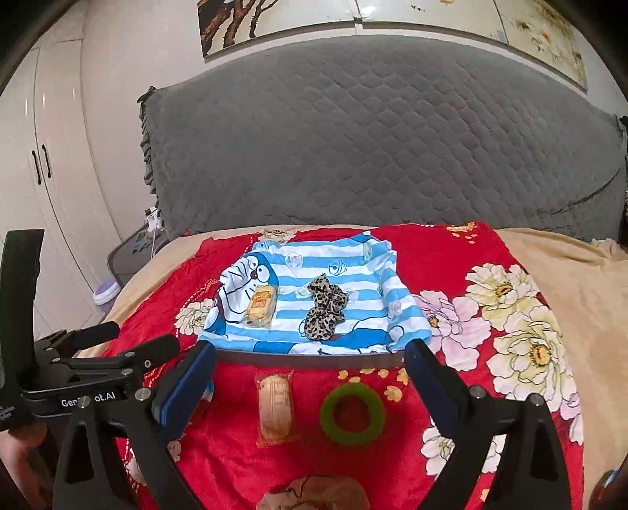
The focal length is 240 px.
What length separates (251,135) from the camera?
60.5cm

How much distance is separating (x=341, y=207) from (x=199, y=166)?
0.479 m

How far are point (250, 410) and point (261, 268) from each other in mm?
288

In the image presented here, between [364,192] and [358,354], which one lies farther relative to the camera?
[364,192]

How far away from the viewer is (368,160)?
0.586 meters

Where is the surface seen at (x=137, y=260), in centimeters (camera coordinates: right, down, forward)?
(-74.1, -5.8, 82.5)

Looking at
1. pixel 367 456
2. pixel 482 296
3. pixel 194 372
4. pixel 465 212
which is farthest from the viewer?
pixel 465 212

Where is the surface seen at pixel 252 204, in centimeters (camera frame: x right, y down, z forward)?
(-18.5, -21.6, 70.9)

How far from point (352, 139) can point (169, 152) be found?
621 millimetres

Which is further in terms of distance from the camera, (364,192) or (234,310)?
(364,192)

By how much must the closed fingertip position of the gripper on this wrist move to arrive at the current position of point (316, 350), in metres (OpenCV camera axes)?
(0.005, 0.061, 0.168)

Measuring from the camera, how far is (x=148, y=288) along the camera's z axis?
50.7 cm

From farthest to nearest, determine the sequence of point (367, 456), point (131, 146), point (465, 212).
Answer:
point (131, 146) → point (465, 212) → point (367, 456)

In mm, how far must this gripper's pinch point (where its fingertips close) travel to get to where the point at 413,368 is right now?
55

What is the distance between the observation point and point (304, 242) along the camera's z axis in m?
0.493

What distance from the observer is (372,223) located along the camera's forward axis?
66.7 cm

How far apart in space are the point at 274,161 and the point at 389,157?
1.061 ft

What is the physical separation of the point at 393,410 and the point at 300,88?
2.421ft

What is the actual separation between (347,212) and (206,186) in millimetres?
466

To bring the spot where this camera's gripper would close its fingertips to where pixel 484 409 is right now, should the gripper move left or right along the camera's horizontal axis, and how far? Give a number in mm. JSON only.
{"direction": "right", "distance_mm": 57}

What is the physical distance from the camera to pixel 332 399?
256 mm

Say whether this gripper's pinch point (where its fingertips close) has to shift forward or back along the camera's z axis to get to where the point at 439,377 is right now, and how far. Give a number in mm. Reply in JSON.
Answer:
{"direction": "back", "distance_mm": 52}

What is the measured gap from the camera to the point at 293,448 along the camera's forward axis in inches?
8.61

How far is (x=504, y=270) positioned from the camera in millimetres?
351

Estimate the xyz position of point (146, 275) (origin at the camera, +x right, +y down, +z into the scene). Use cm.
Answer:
(-48.2, 0.6, 57.9)

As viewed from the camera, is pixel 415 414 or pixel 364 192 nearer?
pixel 415 414

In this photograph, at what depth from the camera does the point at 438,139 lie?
510 millimetres
